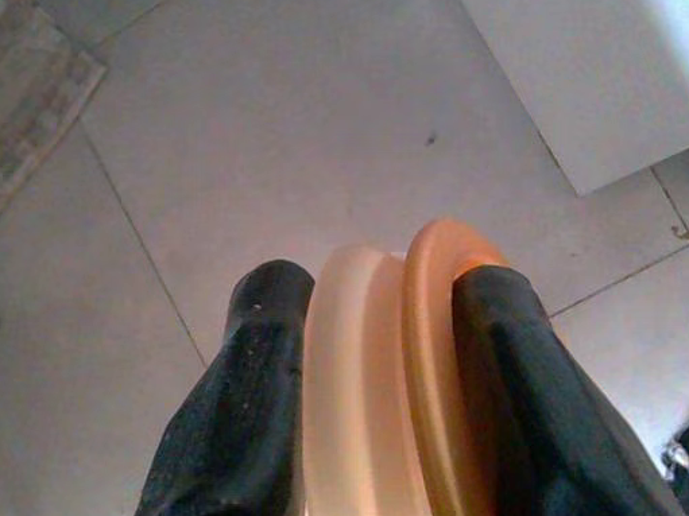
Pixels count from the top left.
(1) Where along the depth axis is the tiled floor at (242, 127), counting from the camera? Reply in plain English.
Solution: Relative to the camera, the tiled floor at (242, 127) sits at a depth of 27.2 in.
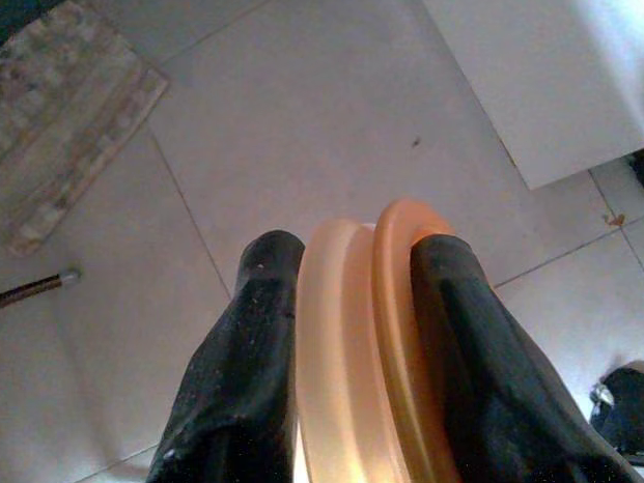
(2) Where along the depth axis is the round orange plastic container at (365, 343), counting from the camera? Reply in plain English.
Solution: Relative to the camera, the round orange plastic container at (365, 343) sits at a depth of 2.9 in.
